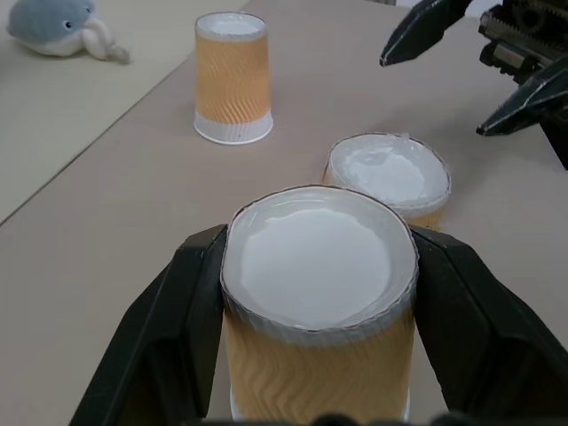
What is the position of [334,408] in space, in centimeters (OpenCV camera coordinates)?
(1.2, 4.9, 8.7)

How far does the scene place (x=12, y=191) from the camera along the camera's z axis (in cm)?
24.1

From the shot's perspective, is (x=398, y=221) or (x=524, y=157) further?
(x=524, y=157)

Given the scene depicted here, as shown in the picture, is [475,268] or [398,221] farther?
[398,221]

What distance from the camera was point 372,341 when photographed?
0.078 m

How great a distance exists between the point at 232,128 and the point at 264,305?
0.236 metres

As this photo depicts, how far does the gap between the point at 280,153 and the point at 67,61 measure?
29.2 centimetres

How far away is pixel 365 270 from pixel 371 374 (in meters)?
0.025

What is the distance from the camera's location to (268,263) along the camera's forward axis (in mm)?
90

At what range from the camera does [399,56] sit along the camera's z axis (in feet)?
0.652

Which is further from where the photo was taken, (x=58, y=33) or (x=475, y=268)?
(x=58, y=33)

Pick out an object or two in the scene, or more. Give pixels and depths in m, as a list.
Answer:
- held cup (319, 311): 0.078 m

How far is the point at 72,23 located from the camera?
0.388 meters

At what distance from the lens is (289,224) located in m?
0.101

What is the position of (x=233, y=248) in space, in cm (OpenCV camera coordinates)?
(-1.4, 0.9, 9.5)

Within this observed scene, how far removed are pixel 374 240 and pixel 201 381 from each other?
55 millimetres

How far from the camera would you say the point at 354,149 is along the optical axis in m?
0.161

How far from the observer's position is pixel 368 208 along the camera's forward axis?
0.104 meters
